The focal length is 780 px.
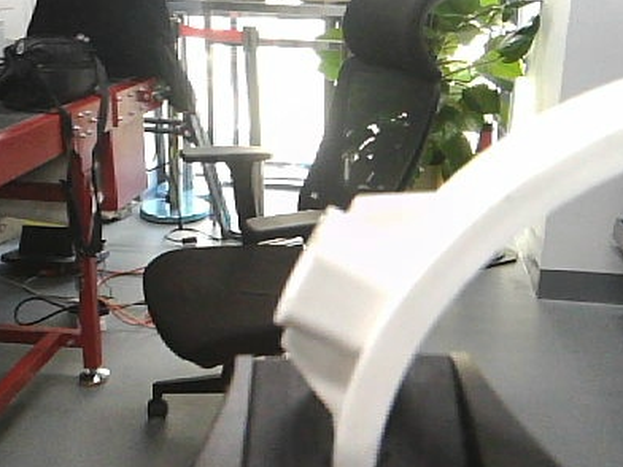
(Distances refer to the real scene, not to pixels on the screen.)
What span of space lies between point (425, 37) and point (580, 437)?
1052mm

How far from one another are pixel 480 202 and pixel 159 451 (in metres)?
1.947

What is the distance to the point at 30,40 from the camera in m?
1.940

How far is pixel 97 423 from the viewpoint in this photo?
6.676 feet

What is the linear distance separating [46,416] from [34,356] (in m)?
0.155

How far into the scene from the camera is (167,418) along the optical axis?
6.732 ft

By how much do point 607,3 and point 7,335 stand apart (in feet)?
6.351

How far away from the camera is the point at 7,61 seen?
6.291 ft

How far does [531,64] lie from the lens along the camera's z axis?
2934 millimetres

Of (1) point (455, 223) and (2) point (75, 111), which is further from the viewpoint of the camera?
(2) point (75, 111)

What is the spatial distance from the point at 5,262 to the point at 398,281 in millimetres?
3021

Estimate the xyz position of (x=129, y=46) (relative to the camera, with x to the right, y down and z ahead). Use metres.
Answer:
(-0.516, -0.531, 2.264)

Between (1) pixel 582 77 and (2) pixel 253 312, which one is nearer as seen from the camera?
(2) pixel 253 312

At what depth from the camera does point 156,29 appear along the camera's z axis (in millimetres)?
2255

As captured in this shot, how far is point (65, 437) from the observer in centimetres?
198.8

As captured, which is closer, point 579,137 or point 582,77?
point 579,137

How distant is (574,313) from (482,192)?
8.658ft

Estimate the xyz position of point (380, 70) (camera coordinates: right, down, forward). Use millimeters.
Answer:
(162, -387, 1861)

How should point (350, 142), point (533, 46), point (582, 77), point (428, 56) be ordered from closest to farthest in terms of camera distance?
point (428, 56)
point (350, 142)
point (582, 77)
point (533, 46)

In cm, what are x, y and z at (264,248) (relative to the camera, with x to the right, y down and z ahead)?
(-12.3, 3.9, 206.8)

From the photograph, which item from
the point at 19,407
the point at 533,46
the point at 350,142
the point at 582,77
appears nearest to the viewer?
the point at 350,142

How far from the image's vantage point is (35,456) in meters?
1.915

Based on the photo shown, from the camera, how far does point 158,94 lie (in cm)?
244.9
